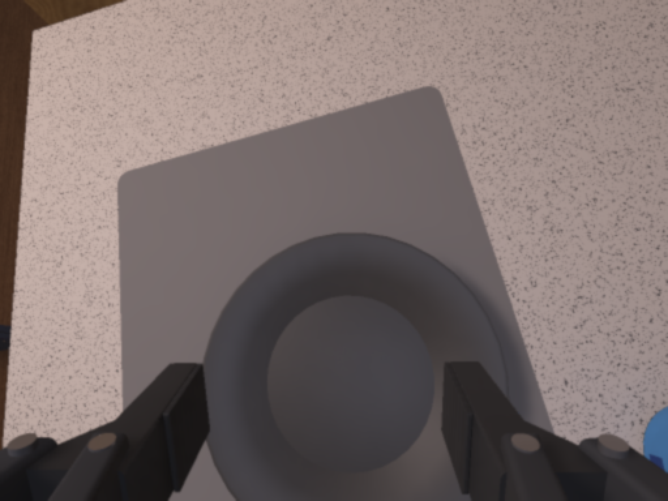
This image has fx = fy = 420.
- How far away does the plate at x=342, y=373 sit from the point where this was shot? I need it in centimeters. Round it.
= 32
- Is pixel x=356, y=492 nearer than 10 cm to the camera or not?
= No.
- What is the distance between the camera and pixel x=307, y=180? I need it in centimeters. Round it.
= 37
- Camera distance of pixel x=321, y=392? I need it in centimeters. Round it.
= 31
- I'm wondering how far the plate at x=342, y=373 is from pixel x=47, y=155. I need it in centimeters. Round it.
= 38
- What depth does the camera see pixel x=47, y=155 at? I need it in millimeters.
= 440
